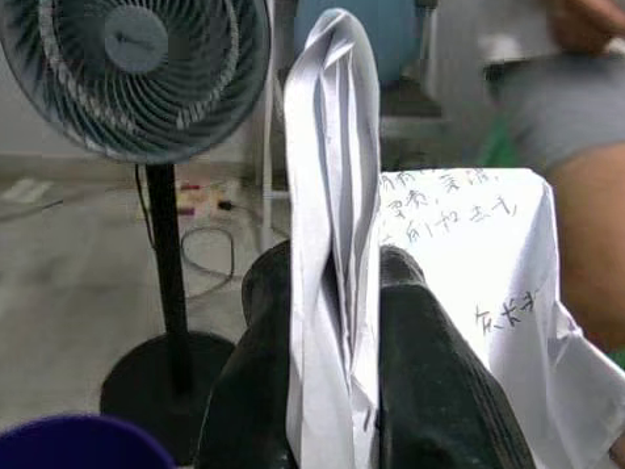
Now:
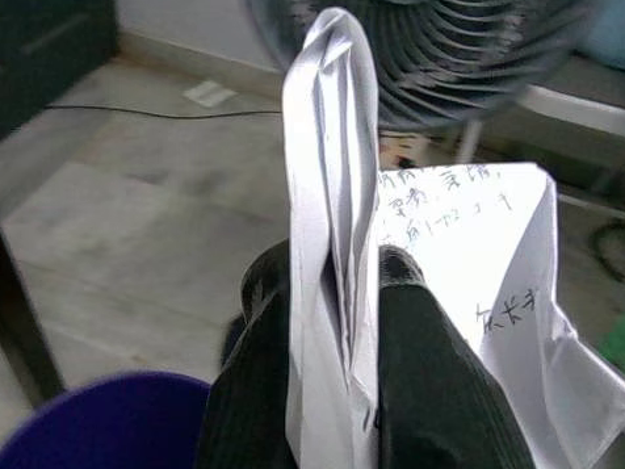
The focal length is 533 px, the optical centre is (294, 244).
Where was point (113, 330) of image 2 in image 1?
out of view
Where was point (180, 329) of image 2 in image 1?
[54, 406]
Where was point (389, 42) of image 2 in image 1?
[144, 102]
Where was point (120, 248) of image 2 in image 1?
out of view
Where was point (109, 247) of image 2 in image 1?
out of view
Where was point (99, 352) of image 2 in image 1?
out of view
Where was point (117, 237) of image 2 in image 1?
out of view
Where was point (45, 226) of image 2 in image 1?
out of view
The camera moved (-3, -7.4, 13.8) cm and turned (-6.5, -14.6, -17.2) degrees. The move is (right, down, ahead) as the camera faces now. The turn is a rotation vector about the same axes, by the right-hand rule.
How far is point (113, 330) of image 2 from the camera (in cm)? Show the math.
In image 1: out of view, so can't triangulate
Depth by eye ~ 91.9 cm
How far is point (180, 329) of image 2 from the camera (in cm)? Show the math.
In image 1: (54, 406)
Lens distortion: small
Without the rotation = (54, 406) rotated by (6.5, 14.6, 17.2) degrees = (181, 281)
Disparity in y = 281 - 329 = -48 px
Pixels from centre = 281 - 244 = 37 px
Depth = (focal length * move down - pixels from centre * move ahead) / disparity = (533 * (-7.4) - 37 * 13.8) / (-48) = (-3944.2 - 510.6) / (-48) = -4454.8 / (-48) = 92.8 cm
